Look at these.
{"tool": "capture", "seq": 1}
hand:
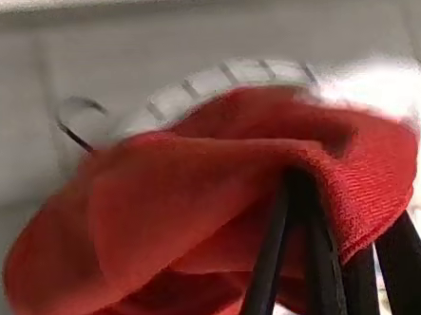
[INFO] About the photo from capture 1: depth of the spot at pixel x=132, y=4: 94.4 cm.
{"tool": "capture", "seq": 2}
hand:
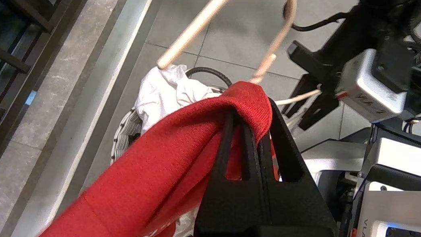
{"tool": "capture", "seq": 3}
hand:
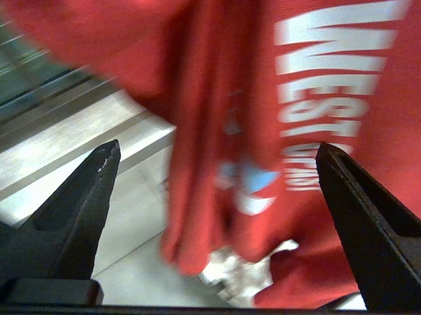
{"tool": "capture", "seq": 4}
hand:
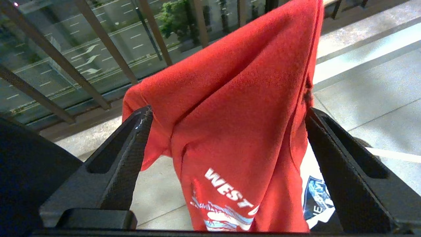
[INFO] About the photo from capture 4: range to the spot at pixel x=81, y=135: 76.2 cm.
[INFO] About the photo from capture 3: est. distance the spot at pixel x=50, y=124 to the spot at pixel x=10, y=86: 12.3 cm.
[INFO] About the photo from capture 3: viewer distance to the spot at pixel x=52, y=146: 67.6 cm.
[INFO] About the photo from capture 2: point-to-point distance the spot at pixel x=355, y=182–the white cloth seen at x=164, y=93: 54.6 cm.
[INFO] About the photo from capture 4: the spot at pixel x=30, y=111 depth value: 67.5 cm.
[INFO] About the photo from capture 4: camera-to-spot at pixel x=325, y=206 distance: 50.0 cm.
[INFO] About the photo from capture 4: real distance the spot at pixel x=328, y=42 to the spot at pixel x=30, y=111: 107.0 cm.
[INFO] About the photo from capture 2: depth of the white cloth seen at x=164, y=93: 64.7 cm.
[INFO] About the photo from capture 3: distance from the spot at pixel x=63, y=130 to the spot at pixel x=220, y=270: 50.3 cm.
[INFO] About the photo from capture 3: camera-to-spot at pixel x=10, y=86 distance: 59.4 cm.
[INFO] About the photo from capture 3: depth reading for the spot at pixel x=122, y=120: 71.8 cm.
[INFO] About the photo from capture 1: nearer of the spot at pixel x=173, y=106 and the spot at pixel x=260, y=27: The spot at pixel x=173, y=106.
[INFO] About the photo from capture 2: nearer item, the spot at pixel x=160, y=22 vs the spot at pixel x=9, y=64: The spot at pixel x=9, y=64.
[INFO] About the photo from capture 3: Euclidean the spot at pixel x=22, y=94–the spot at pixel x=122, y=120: 22.7 cm.
